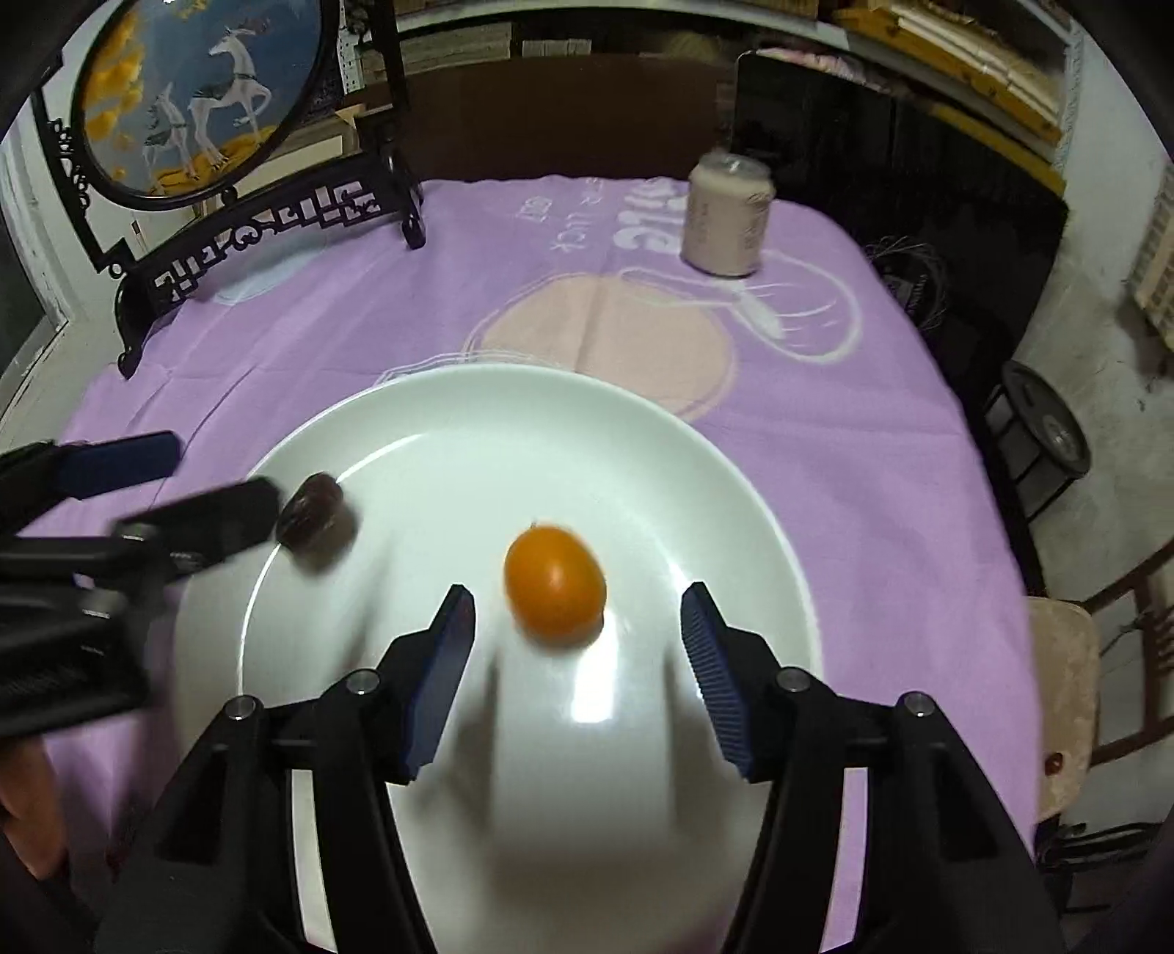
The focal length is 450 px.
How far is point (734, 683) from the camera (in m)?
0.078
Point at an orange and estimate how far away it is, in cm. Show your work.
Position in the image: (554, 585)
Endpoints: (505, 590), (606, 583)
Span in the image = sqrt((606 - 505)^2 + (590 - 583)^2) = 101 px
Actual span ≈ 3.4 cm
Depth = focal length * actual span / span in the image = 450 * 3.4 / 101 = 15.1 cm
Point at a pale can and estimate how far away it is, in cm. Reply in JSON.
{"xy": [726, 221], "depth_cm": 27.4}
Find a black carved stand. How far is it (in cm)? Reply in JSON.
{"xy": [242, 228], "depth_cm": 31.6}
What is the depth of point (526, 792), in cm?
13.0
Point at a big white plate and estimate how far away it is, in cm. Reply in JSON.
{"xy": [440, 397], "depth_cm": 20.4}
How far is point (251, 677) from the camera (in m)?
0.144
